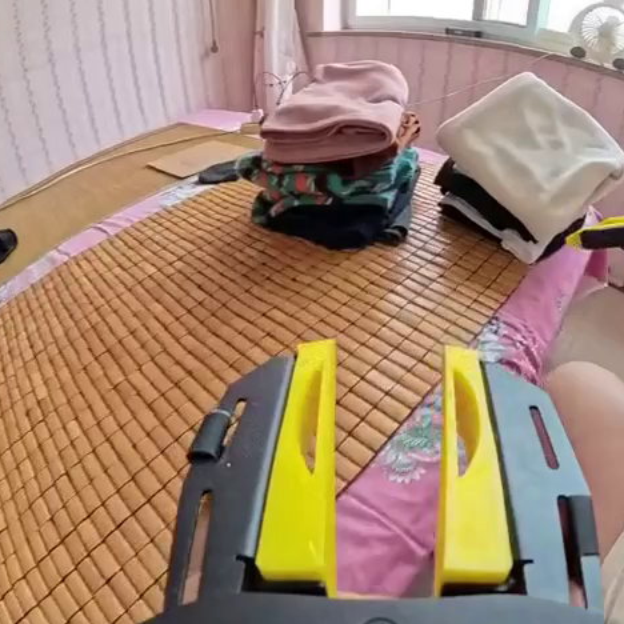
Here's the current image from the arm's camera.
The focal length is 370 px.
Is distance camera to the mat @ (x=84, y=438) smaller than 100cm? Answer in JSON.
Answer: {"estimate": true}
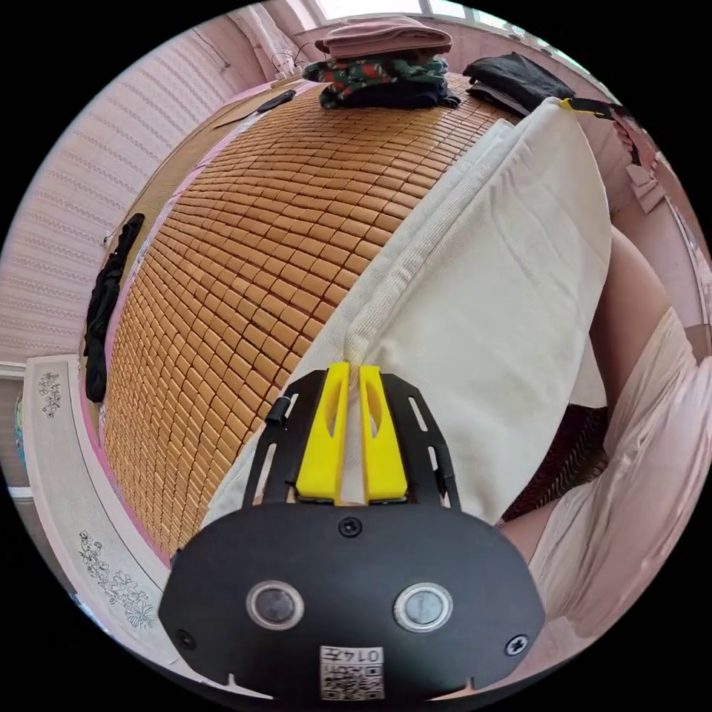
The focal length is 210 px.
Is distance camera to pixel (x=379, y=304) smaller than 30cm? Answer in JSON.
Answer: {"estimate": true}
